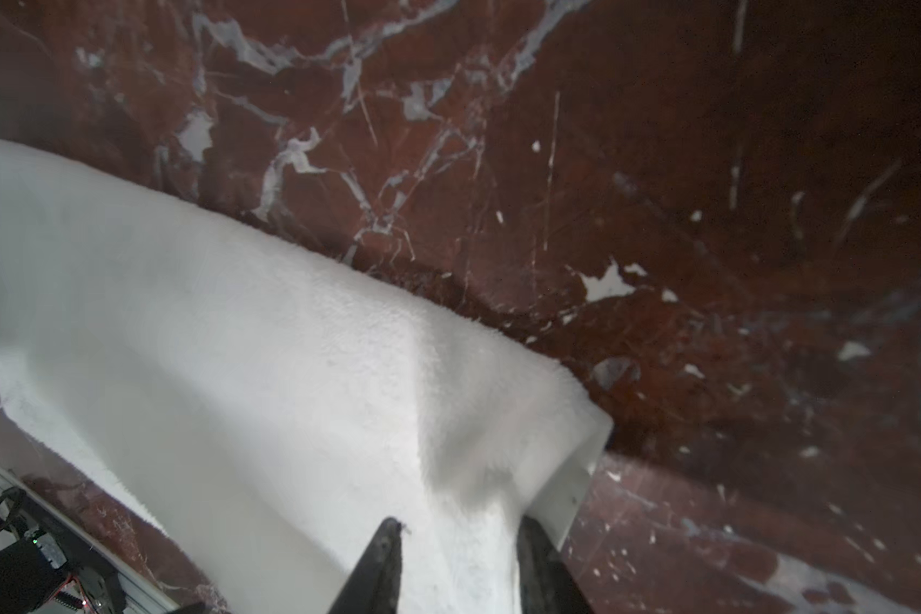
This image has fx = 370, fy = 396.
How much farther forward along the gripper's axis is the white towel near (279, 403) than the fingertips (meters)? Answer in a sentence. The gripper's remaining advance to be level with the white towel near (279, 403) is 0.056 m.
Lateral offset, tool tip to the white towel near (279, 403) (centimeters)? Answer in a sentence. With respect to the gripper tips, the lateral displacement of the white towel near (279, 403) is 6.8 cm to the left.
